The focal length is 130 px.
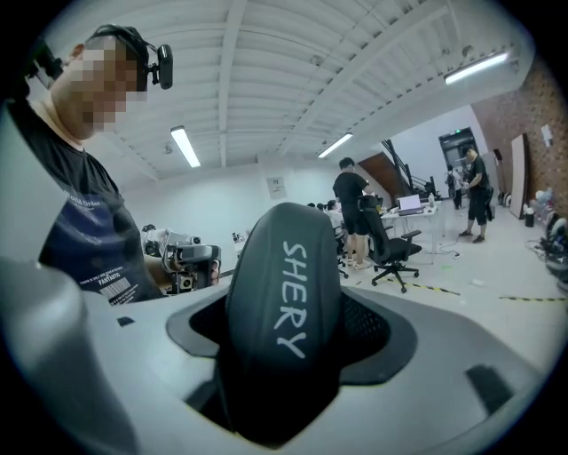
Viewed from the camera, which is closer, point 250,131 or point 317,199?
point 250,131

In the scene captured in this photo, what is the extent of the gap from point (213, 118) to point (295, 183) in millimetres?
2569

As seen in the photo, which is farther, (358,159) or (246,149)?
(358,159)

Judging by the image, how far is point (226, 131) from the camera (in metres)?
1.861

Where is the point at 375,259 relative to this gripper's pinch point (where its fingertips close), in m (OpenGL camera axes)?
(1.079, -0.369, -1.267)

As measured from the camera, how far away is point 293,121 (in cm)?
233.4

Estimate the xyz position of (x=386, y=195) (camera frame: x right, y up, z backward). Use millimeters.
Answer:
(5005, 1420, -5599)

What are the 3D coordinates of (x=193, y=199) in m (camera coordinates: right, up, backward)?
(-2.177, 0.589, -2.853)

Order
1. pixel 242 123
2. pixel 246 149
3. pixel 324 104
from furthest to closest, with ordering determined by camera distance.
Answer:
1. pixel 246 149
2. pixel 242 123
3. pixel 324 104

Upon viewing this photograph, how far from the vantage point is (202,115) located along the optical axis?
1539mm

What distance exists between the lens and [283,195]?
356.0 cm

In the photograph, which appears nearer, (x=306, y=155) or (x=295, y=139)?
(x=295, y=139)

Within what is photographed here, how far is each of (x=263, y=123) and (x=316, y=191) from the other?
243.3 cm

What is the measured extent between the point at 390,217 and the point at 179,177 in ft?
14.624

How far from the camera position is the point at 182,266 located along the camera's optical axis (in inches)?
9.14

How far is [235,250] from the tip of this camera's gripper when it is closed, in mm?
3262

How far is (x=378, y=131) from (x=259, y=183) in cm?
345.1

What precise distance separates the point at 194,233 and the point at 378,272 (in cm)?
370.4

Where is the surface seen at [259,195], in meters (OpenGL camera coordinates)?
(-0.643, 0.726, -3.400)

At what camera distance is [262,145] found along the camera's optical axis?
302.0cm

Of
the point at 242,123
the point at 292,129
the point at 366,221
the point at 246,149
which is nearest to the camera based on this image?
the point at 366,221

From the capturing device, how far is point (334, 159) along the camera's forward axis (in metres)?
4.337

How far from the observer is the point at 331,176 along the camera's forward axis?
428.1cm

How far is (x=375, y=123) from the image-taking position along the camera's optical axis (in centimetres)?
232.2

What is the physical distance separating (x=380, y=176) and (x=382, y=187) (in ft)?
1.979

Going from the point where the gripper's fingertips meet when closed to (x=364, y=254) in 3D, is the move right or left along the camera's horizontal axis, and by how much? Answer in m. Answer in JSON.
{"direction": "right", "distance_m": 1.382}

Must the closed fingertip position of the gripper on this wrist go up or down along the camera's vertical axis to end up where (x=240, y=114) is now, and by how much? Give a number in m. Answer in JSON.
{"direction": "up", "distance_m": 1.866}
